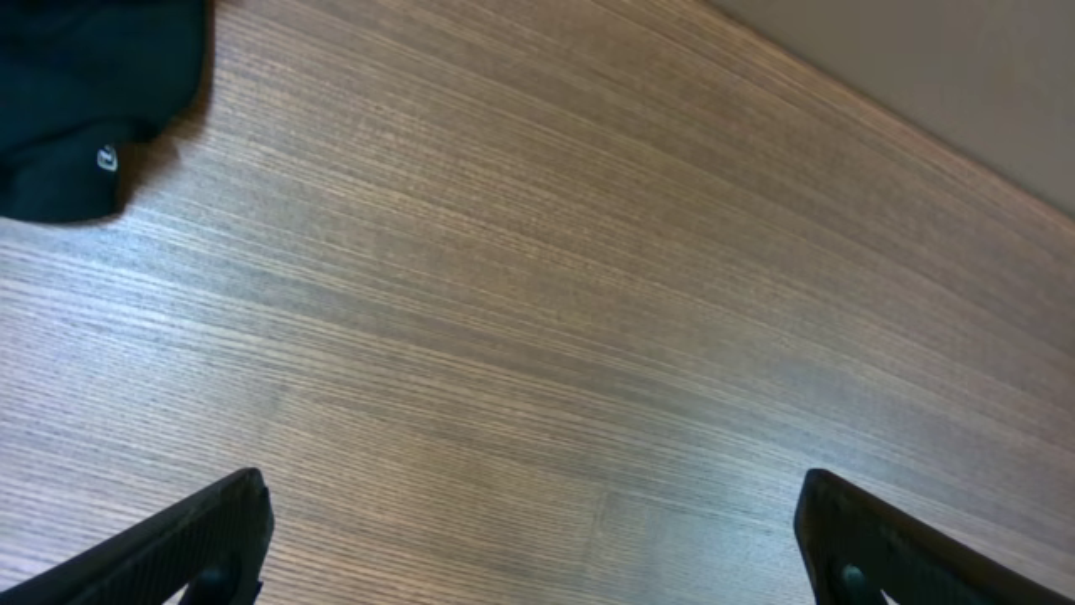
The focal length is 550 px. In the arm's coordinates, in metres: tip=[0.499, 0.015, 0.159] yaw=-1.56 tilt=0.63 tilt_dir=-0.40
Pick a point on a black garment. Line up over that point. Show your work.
Black garment: pixel (98, 56)
Going straight down, the gripper lands at: (434, 414)
Offset right in the image ≈ -0.141 m
Offset up in the image ≈ 0.146 m
Image right, in the arm's axes = (cos(yaw), sin(yaw)) = (cos(-1.56), sin(-1.56)) = (0.011, -1.000)
Image up, in the arm's axes = (-sin(yaw), cos(yaw)) = (1.000, 0.011)
Move = offset right × image right + offset up × image up = -0.141 × (0.011, -1.000) + 0.146 × (1.000, 0.011) = (0.144, 0.143) m
Goal = tip + move = (0.499, 0.015) + (0.144, 0.143) = (0.643, 0.158) m
Length of the move = √(0.144² + 0.143²) = 0.203 m
Lined up before moving (within 0.02 m)? 0.203 ≥ 0.02, so no
